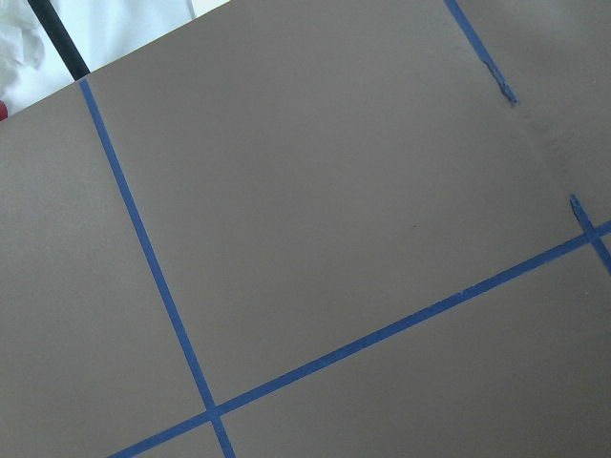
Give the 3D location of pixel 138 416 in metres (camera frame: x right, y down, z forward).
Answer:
(-0.169, 0.187, 0.448)

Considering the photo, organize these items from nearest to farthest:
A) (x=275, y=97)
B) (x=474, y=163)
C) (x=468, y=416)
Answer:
1. (x=468, y=416)
2. (x=474, y=163)
3. (x=275, y=97)

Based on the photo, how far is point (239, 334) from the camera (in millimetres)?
447

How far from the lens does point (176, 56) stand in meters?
0.50

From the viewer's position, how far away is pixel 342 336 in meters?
0.43

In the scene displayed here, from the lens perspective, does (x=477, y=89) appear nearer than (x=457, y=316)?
No

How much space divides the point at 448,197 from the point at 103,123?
38.6 centimetres

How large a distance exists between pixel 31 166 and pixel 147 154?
0.14 metres

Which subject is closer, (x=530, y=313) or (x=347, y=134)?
(x=530, y=313)

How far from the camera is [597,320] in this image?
1.331ft

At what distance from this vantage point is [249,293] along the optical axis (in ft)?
1.48

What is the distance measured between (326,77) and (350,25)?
0.07 m

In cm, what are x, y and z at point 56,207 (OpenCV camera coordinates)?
(-27.8, -2.7, 49.5)

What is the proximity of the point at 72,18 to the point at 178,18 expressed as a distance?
164mm

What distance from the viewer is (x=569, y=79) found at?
0.44m

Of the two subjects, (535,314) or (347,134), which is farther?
(347,134)

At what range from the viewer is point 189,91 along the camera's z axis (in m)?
0.49

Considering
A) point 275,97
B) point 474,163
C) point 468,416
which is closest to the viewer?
point 468,416

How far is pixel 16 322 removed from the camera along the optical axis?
481mm

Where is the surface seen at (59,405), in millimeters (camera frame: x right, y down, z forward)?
(-256, 181, 461)

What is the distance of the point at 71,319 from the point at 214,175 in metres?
0.22

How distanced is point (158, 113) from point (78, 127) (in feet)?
0.32

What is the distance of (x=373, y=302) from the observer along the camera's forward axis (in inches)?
17.10
